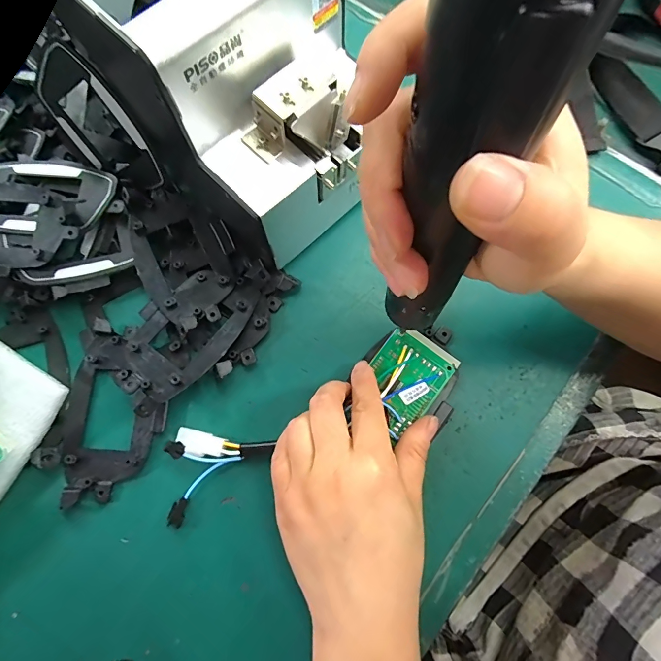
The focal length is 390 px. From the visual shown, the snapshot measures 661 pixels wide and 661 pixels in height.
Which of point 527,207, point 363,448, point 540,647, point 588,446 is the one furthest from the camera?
point 588,446

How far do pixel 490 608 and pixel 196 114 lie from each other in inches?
17.17

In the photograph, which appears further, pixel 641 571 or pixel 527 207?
pixel 641 571

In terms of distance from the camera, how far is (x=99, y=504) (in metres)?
0.256

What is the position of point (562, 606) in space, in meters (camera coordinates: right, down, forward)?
(0.160, 0.190, 0.268)

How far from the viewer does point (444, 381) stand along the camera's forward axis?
27.0 centimetres

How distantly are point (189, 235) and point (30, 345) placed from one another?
0.462 feet

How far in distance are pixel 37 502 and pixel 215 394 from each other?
13.3cm

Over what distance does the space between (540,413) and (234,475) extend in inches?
8.47

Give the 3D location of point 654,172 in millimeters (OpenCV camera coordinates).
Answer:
(270, -131, 324)

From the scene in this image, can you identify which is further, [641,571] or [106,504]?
[106,504]

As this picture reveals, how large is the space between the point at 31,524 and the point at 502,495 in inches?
12.18

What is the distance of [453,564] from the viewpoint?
0.241 m

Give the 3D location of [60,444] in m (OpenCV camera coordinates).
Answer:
(-0.183, 0.077, 0.264)

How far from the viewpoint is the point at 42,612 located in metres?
0.238

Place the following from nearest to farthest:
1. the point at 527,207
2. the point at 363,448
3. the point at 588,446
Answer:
the point at 527,207, the point at 363,448, the point at 588,446

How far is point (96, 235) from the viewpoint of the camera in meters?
0.298

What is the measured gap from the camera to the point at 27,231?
28.4cm

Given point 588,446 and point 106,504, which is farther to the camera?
point 588,446

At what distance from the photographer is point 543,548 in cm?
34.3

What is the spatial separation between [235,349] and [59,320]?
140mm

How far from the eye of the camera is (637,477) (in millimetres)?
323

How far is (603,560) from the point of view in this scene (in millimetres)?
270
